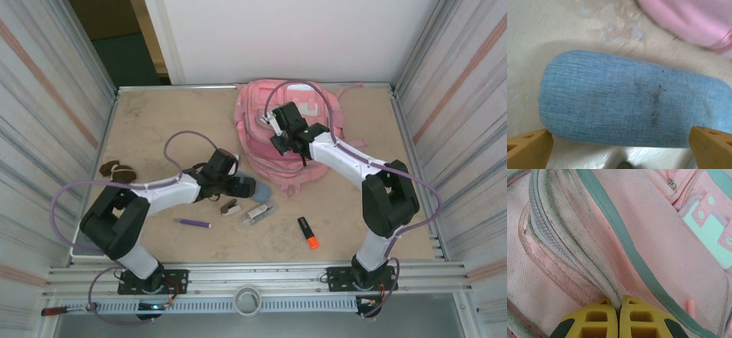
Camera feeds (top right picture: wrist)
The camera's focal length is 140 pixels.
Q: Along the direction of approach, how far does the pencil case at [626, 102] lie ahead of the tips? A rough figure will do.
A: about 0.01 m
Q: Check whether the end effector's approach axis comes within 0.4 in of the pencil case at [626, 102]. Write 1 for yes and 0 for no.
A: 0
